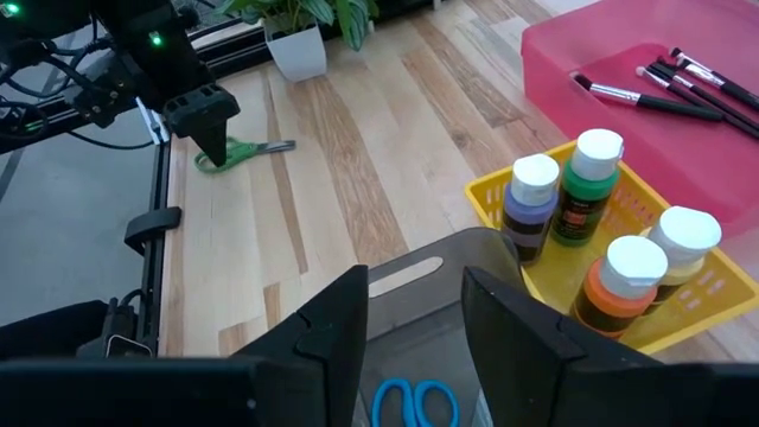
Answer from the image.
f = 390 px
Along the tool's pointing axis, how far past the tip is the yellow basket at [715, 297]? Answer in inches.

approximately 4.3 in

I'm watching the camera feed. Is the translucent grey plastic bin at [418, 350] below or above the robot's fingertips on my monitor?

below

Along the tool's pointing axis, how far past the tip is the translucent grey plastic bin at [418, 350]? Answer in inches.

approximately 5.4 in

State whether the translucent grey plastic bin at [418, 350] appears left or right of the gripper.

right

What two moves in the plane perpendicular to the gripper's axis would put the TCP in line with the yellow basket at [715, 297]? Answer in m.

right 0.197 m, down 0.075 m

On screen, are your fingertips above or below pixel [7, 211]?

below

